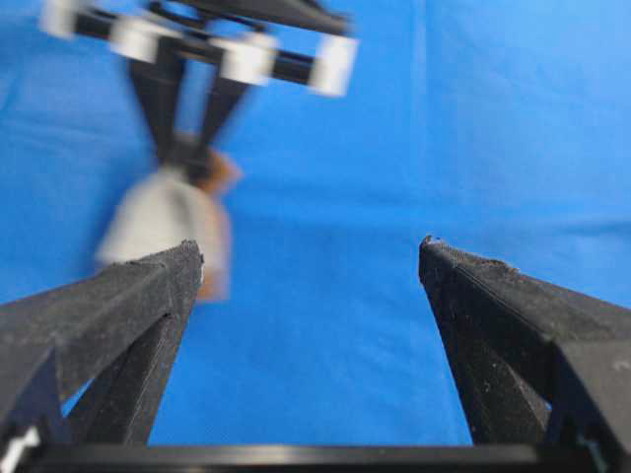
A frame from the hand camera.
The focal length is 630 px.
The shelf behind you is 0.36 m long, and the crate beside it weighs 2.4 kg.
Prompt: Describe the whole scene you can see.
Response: Your two dark gripper fingers reach in from the lower left and lower right over a blue, cloth-like surface. At the upper left, a blurry black and white mechanism, which looks like another gripper, is at a pale object with a tan or orange-brown side. The rest of the blue surface looks empty.

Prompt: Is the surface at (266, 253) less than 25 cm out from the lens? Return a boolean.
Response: False

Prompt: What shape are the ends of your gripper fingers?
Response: They taper towards narrow, blunt tips.

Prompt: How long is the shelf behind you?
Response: 0.36 m

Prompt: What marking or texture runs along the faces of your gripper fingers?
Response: Fine parallel ridges

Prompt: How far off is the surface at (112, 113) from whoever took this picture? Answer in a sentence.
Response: The distance between the camera and the surface at (112, 113) comes out to 38.9 cm.

